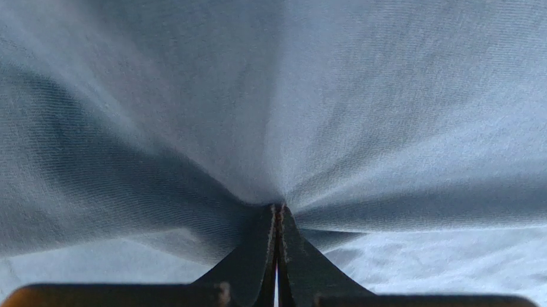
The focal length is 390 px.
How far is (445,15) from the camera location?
0.321ft

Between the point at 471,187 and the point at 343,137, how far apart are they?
2.58 inches

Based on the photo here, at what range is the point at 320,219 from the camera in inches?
5.87

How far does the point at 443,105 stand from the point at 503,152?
0.131 feet

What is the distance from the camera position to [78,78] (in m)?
0.098

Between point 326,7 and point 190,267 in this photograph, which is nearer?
point 326,7

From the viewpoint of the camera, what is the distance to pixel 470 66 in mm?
109

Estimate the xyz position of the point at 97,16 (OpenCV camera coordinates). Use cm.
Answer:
(-3.9, -3.0, 8.6)

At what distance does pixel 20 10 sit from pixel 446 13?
10.0cm

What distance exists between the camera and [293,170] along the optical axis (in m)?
0.128

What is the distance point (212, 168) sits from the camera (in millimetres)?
124

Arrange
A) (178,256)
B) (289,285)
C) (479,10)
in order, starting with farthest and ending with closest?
(178,256)
(479,10)
(289,285)

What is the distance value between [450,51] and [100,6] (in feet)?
0.290

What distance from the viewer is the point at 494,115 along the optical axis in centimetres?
12.3

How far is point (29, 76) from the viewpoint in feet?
0.317

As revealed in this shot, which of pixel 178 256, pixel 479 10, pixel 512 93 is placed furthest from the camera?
pixel 178 256

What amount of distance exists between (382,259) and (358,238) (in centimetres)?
2.5

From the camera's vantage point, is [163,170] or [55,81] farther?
[163,170]

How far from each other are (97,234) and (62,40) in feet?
0.208

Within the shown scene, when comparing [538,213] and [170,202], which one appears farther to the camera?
[538,213]

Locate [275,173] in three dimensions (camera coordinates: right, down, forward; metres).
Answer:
(0.001, 0.007, 0.128)

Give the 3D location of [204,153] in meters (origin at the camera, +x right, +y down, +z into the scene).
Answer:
(-0.021, 0.000, 0.120)

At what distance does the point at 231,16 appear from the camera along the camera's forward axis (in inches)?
3.62
